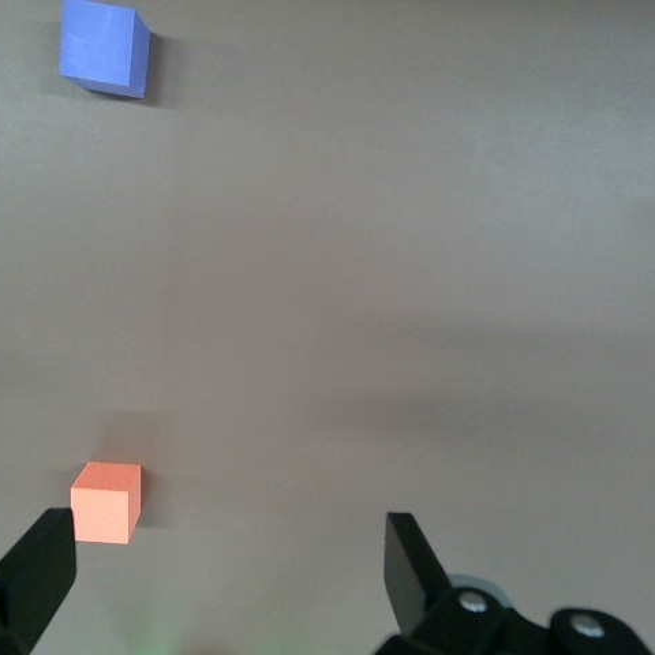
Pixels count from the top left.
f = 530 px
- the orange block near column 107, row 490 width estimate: 72 millimetres.
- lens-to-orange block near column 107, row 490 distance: 551 millimetres.
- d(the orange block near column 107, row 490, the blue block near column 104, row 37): 430 millimetres.
